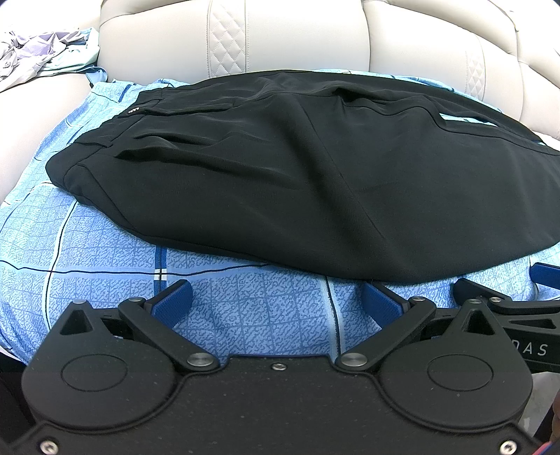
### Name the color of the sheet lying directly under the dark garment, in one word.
Blue

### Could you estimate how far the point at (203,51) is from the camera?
476 mm

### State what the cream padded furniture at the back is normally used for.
It is normally used for sitting or leaning against.

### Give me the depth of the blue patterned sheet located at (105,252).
179 mm

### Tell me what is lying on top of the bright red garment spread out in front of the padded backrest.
The garment spread out there is black, not red, and nothing is lying on top of it.

